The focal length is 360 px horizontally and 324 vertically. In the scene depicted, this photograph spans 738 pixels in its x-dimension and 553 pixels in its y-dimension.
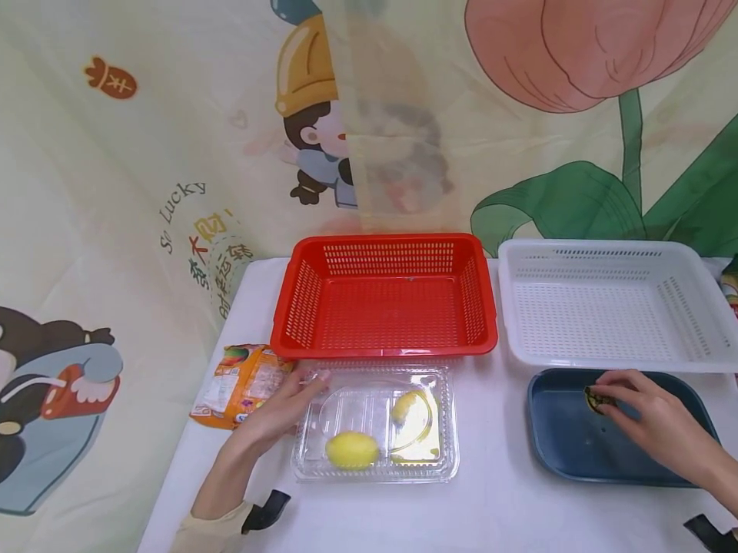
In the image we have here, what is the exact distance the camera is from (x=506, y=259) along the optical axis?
62.0 centimetres

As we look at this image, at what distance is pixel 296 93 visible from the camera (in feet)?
1.68

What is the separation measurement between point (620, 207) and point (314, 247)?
56.2 centimetres

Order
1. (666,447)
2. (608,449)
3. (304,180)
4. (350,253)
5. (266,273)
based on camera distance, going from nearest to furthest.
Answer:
(666,447)
(608,449)
(304,180)
(350,253)
(266,273)

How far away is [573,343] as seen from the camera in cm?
60.2

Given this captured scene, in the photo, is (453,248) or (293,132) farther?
(453,248)

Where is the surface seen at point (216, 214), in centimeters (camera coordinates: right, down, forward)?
(-31.2, -14.1, 78.9)

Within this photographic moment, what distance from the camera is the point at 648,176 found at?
54.0cm

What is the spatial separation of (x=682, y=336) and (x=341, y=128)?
67.2 cm

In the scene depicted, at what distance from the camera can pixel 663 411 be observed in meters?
0.36

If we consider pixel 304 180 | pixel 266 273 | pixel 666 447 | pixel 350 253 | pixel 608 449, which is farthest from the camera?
pixel 266 273

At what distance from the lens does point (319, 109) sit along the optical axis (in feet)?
1.75

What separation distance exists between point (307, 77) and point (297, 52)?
0.105ft

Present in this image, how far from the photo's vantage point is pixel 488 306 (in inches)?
22.21

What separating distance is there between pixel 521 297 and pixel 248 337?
20.52 inches

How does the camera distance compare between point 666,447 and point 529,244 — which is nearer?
point 666,447

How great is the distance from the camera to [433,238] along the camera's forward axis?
26.56 inches

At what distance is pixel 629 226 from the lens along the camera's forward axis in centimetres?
63.1

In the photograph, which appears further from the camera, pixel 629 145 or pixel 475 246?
pixel 475 246

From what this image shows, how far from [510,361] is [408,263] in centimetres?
28.4

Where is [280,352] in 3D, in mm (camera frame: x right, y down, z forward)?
(-132, 129, 568)

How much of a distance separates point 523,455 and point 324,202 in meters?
0.57

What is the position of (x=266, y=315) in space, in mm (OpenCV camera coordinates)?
(-189, 81, 705)
